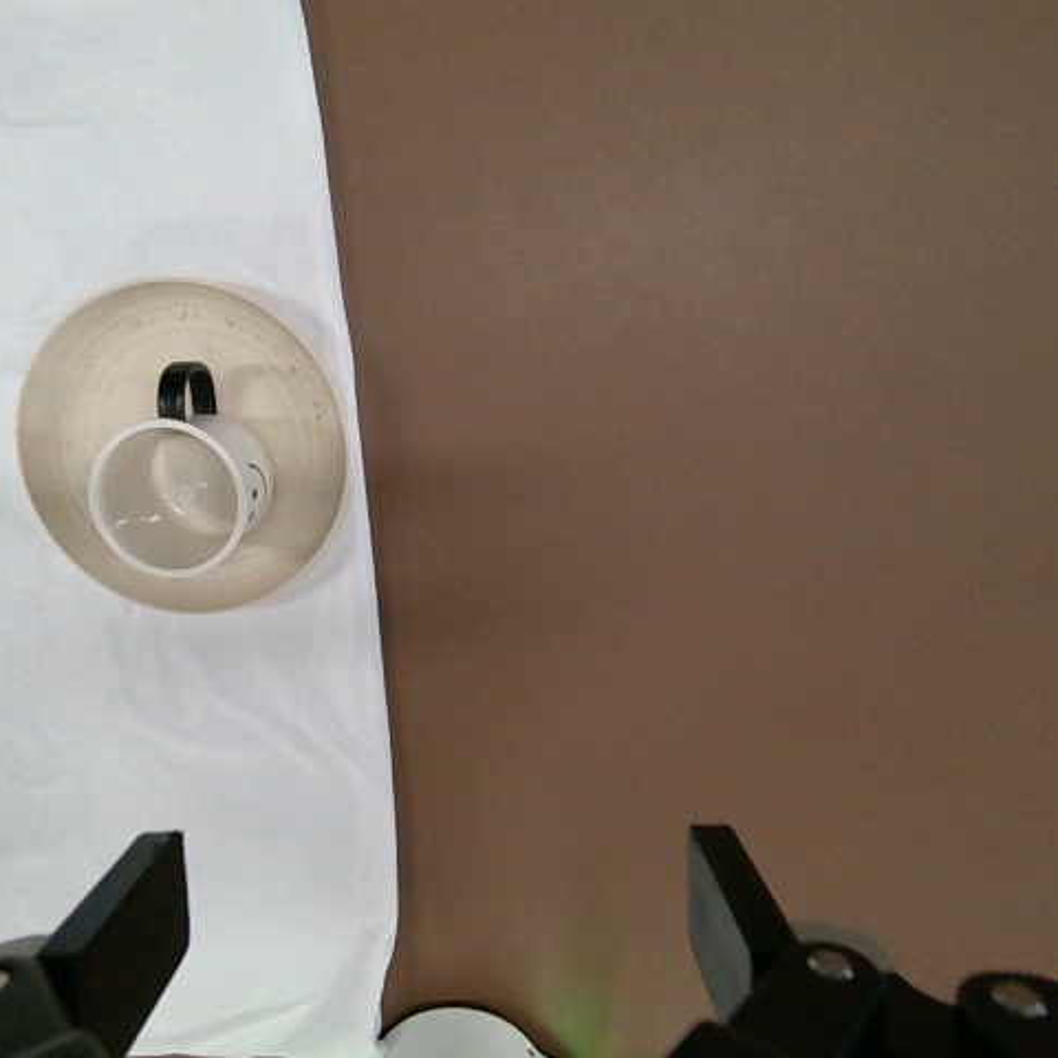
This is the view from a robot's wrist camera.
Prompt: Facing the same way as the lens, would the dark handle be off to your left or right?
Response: left

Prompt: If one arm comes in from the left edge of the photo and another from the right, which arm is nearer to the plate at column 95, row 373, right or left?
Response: left

